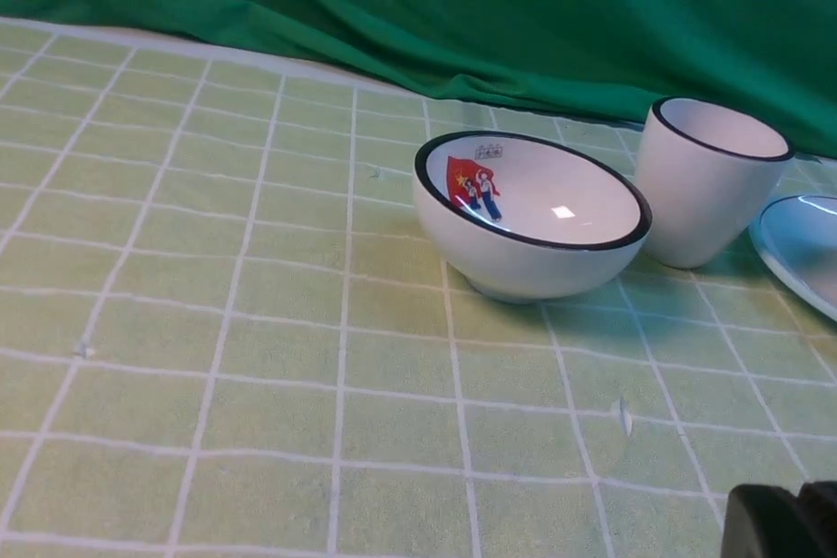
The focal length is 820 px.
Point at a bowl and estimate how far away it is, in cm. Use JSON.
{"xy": [534, 216], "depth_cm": 42.4}
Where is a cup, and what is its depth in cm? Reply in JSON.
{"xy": [715, 157], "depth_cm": 39.6}
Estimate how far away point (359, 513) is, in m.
0.268
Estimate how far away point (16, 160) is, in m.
0.395
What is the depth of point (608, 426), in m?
0.331
